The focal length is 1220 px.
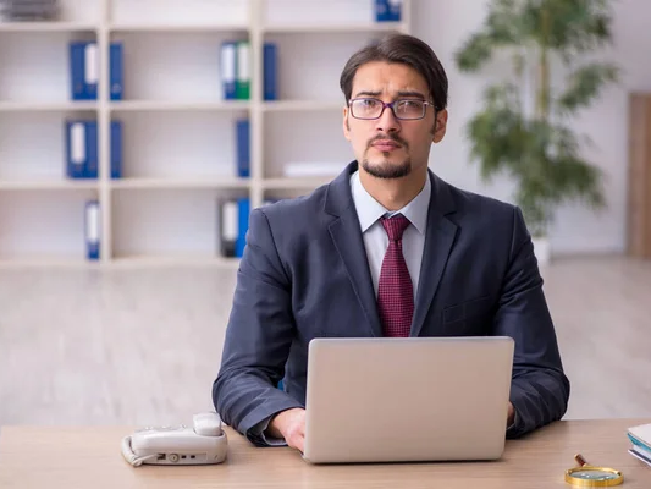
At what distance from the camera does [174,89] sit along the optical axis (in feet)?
25.5

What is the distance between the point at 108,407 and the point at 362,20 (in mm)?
4178

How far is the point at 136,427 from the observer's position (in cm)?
194

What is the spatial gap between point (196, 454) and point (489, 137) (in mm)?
5846

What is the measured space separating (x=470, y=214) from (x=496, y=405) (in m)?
0.65

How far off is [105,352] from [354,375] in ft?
11.9

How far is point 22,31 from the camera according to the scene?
24.9 ft

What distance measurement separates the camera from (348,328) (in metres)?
2.21

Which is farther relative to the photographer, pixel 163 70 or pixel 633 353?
pixel 163 70

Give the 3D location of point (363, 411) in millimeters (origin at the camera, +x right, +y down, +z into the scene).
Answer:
(52, 230, 1675)

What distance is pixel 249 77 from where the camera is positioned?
755cm

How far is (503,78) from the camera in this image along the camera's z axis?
25.9ft

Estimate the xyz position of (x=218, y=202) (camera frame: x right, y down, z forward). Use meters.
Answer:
(-0.68, -0.27, 7.75)

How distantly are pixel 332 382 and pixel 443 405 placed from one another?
161mm

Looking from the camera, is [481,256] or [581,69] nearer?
[481,256]

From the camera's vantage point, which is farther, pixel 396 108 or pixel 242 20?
pixel 242 20

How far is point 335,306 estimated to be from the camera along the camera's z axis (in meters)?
2.21

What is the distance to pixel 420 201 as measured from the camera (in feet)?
7.44

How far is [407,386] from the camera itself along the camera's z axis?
1.67 m

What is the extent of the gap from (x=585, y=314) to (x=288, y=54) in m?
2.85

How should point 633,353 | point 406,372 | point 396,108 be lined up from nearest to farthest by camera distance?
point 406,372, point 396,108, point 633,353

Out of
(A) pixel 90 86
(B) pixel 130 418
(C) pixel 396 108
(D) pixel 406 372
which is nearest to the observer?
(D) pixel 406 372

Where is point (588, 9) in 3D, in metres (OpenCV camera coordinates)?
(1.59, -1.43, 7.36)
